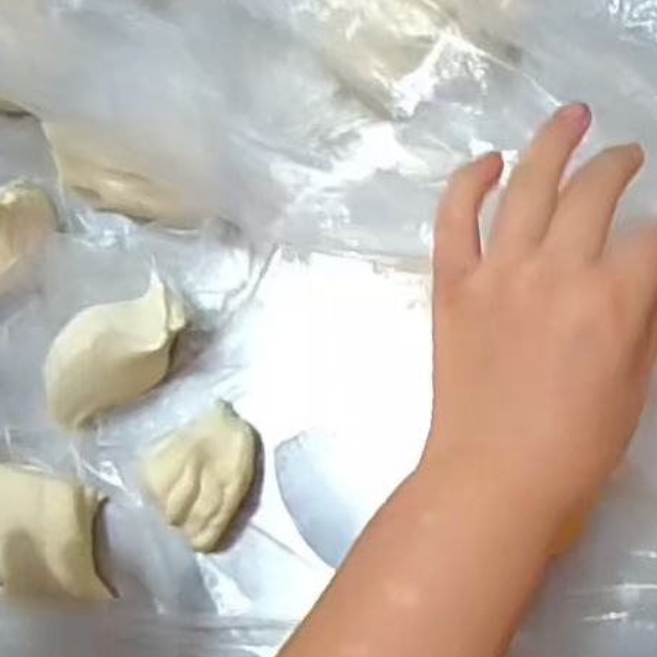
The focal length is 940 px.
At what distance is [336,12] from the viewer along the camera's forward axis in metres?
0.43

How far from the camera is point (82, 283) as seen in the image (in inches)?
19.01

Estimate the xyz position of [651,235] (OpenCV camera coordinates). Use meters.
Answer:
(0.117, -0.033, 0.327)

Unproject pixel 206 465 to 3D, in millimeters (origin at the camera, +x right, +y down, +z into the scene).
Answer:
(-55, 65, 451)

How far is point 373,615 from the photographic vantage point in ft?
0.98

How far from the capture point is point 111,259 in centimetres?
48.4

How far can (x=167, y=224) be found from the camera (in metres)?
0.48

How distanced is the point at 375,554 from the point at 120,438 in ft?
0.67

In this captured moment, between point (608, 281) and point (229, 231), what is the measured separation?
202 millimetres

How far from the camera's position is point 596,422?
310 millimetres

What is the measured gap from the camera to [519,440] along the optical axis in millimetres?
310

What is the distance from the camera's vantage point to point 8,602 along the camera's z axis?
472 mm

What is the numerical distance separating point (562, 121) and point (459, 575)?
16.5 cm

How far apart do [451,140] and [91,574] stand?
269mm

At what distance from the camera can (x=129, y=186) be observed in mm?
473

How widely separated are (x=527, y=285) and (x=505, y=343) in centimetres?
2.1

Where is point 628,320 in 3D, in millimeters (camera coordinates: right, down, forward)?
(101, -3, 305)

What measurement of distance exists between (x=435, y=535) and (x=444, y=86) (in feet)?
0.68
